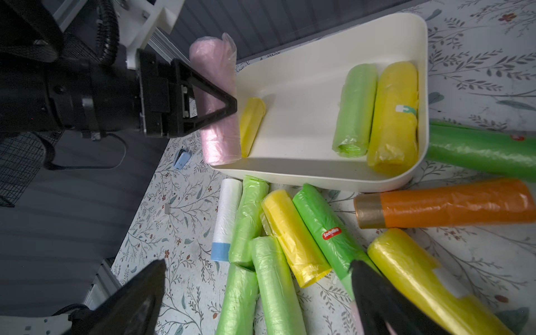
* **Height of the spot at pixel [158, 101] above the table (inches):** 10
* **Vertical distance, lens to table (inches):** 12
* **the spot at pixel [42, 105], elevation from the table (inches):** 12
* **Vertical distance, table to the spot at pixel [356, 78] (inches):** 2
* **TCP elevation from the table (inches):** 9
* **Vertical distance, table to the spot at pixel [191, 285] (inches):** 0
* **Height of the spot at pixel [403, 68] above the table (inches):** 2
